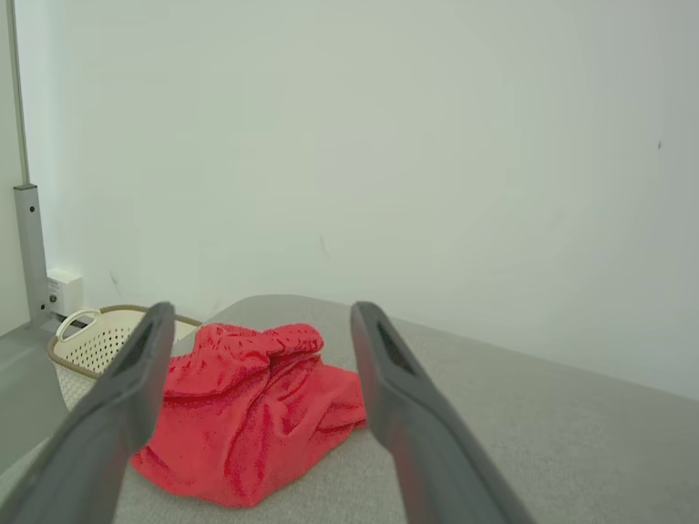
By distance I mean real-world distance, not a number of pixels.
spatial distance point x=76, y=264 to point x=219, y=462 = 79 centimeters
range point x=54, y=98 to point x=364, y=4 = 60 centimeters
foreground pick, point x=54, y=98 vs point x=251, y=344 = Point x=251, y=344
point x=578, y=501 vs point x=76, y=264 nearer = Point x=578, y=501
point x=364, y=4 depth (from camera) = 61 centimeters
distance camera to point x=143, y=26 = 68 centimeters
